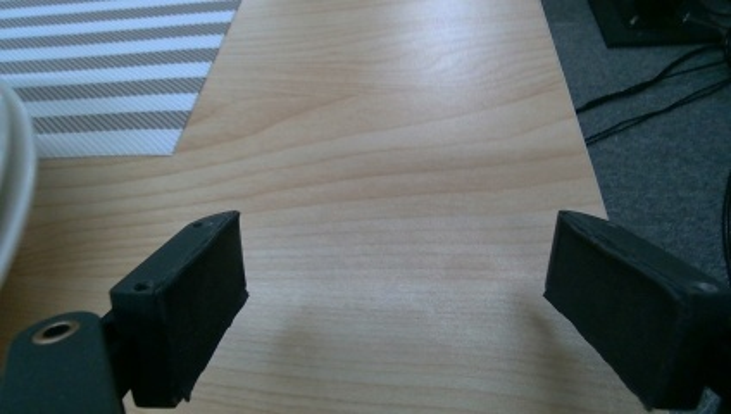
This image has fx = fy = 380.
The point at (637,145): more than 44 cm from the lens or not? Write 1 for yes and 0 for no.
1

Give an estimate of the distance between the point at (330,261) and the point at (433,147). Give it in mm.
~59 mm

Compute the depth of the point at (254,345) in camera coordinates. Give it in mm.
~113 mm

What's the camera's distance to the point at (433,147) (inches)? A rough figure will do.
~6 in

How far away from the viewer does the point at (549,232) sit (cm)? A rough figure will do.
~12 cm

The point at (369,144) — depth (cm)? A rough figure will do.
~15 cm

